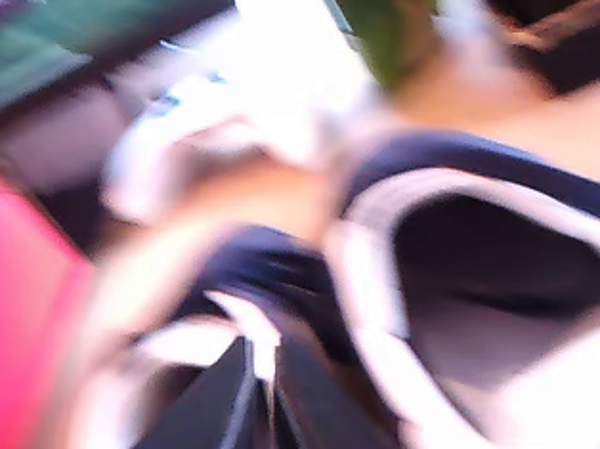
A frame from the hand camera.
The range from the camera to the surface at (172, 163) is 584 millimeters.
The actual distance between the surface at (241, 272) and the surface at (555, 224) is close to 100 millimeters.
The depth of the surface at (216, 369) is 117 millimeters.
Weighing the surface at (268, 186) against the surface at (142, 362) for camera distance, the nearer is the surface at (142, 362).
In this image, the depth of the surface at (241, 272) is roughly 291 millimeters.
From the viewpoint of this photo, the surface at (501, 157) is 258 millimeters away.
